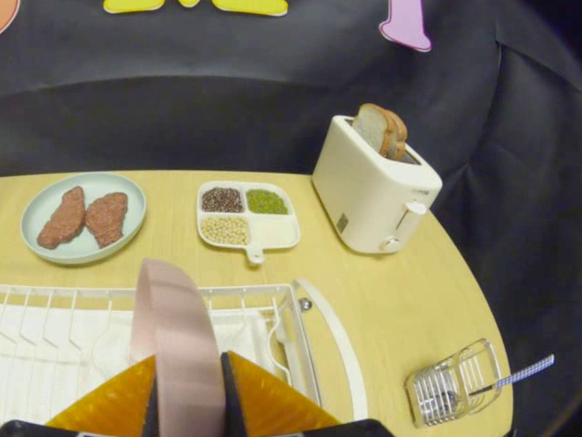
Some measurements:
Find the distance between the light wooden table @ [410, 307] and the camera. Answer in mm.
426
Camera distance of the spot at [332, 67]? Answer in mm.
571
camera to the toaster distance pls
Answer in mm.
411
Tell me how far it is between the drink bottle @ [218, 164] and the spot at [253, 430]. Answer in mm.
Drink bottle not visible.
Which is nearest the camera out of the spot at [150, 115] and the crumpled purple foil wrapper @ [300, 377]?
Can't see any crumpled purple foil wrapper.
